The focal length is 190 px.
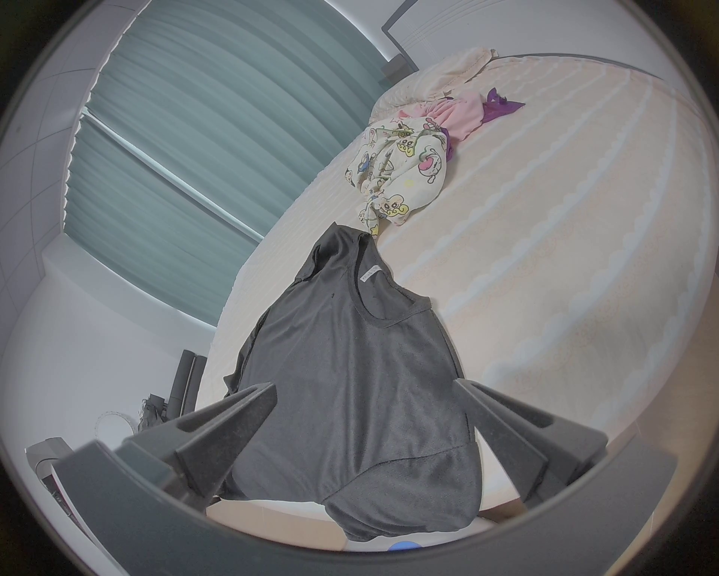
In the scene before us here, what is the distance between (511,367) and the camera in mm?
121

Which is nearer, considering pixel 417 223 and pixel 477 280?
pixel 477 280

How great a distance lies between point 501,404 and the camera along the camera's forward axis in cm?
6.0

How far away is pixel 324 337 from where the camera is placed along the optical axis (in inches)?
11.38

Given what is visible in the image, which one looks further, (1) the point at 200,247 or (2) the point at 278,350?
(1) the point at 200,247

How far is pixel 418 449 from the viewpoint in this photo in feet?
0.427

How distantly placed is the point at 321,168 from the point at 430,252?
1.536 meters

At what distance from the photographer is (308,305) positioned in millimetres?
360

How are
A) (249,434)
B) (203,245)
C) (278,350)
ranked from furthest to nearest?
(203,245) > (278,350) > (249,434)

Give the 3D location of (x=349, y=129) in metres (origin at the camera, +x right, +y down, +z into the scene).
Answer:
(-0.072, -1.221, 1.243)

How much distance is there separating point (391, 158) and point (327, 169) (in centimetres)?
89.6

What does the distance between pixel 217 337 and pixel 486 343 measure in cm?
125.2

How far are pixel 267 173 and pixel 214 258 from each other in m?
1.019

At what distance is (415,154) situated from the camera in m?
0.266

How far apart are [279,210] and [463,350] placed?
176.4 cm

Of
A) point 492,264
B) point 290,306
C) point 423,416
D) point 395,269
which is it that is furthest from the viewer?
point 290,306

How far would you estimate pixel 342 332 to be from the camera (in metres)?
0.266

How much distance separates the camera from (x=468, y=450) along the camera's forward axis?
0.352 ft

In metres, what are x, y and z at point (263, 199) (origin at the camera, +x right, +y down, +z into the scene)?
(-0.811, -0.752, 1.454)

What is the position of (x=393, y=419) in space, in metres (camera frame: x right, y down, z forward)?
(0.032, 0.122, 0.160)

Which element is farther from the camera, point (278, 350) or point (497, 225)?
point (278, 350)

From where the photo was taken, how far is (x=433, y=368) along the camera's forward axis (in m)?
0.162

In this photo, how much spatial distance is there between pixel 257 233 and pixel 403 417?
188.1 centimetres
